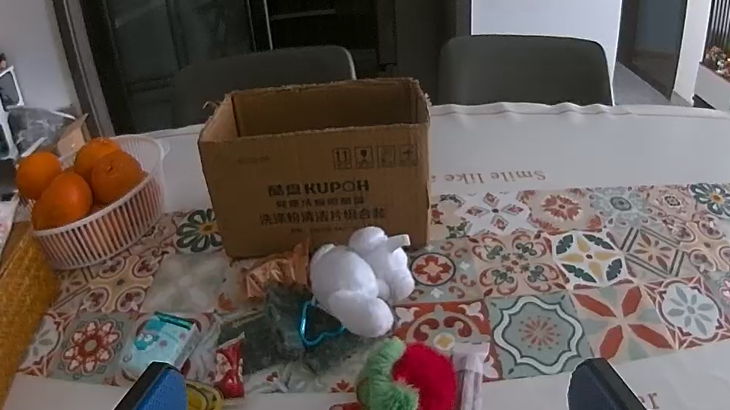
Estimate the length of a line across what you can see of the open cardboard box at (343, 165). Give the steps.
True size ≈ 22.8 cm
Opposite edges: (204, 175), (428, 159)
Apparent size = sqrt((428 - 204)^2 + (175 - 159)^2) = 225 px
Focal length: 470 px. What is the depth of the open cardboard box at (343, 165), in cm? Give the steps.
Depth = focal length * true size / apparent size = 470 * 22.8 / 225 = 47.6 cm
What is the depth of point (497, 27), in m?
1.52
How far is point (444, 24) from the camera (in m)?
1.71
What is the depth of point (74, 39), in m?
1.46
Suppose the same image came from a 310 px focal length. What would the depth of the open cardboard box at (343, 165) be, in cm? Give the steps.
Depth = focal length * true size / apparent size = 310 * 22.8 / 225 = 31.4 cm
